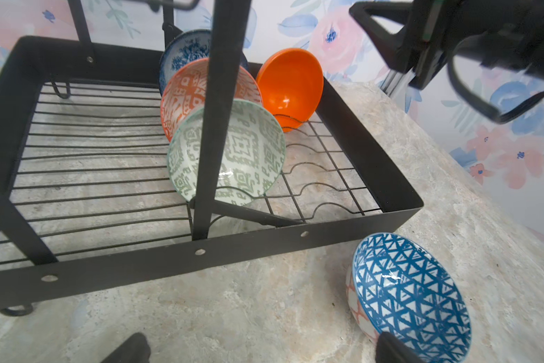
The blue-and-white bowl at (411, 301) would fall on which page of a book spread, left or right, if the image is printed mirrored? Return JSON. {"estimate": "left"}
A puck slides from the dish rack at (61, 215) horizontally toward the left border of the image. Will it go over the image's central vertical line? Return JSON. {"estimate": "no"}
